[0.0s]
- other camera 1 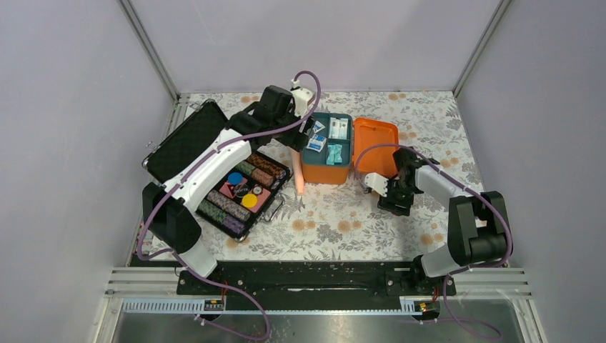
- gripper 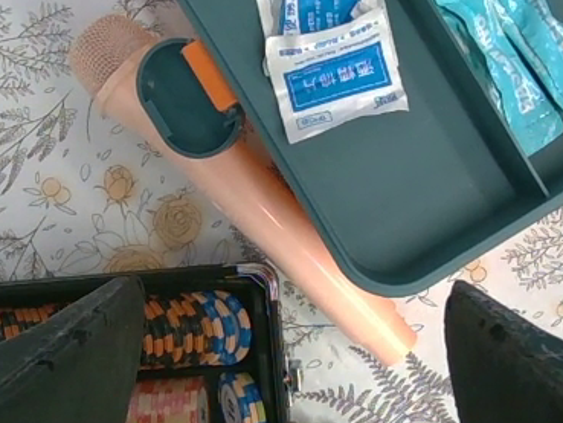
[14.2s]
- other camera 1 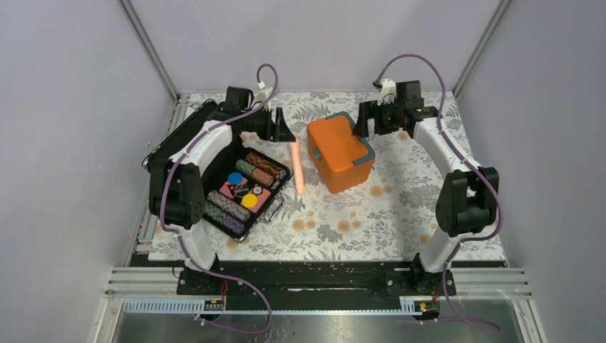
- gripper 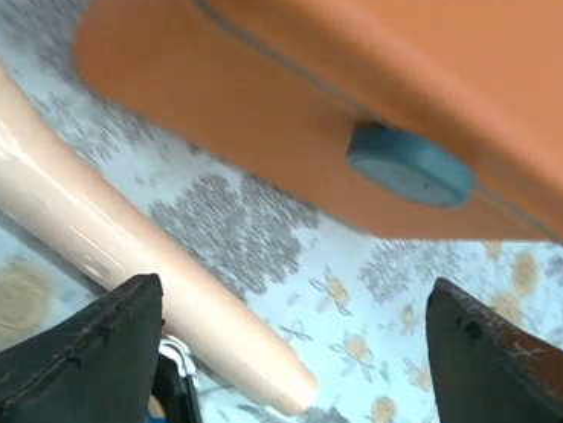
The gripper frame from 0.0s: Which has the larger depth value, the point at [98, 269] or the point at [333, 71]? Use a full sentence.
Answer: As for the point at [98, 269] and the point at [333, 71], the farther away is the point at [98, 269].
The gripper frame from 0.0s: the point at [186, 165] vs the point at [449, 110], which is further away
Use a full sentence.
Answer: Depth comparison of the point at [186, 165] and the point at [449, 110]: the farther is the point at [186, 165].
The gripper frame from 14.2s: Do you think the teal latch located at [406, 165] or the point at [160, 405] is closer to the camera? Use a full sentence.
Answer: Checking the teal latch located at [406, 165] against the point at [160, 405], the one with less depth is the teal latch located at [406, 165].
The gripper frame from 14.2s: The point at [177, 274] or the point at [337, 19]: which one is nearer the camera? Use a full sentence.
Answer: In the comparison between the point at [177, 274] and the point at [337, 19], the closer to the camera is the point at [337, 19].
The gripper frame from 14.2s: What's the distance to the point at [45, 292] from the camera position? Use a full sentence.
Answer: The distance between the camera and the point at [45, 292] comes out to 277 millimetres.
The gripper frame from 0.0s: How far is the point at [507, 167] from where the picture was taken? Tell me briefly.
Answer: The point at [507, 167] is at a depth of 255 millimetres.
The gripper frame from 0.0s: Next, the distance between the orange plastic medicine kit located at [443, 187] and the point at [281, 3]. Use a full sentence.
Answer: distance from the orange plastic medicine kit located at [443, 187] to the point at [281, 3] is roughly 96 millimetres
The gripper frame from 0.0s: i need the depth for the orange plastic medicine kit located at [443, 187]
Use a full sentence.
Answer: The orange plastic medicine kit located at [443, 187] appears at a camera distance of 260 millimetres.
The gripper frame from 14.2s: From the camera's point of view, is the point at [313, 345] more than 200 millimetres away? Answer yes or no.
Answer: Yes.
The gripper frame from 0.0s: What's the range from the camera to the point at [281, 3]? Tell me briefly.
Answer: The depth of the point at [281, 3] is 254 millimetres.
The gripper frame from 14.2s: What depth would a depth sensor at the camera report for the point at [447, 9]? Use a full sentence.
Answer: The distance between the camera and the point at [447, 9] comes out to 192 millimetres.
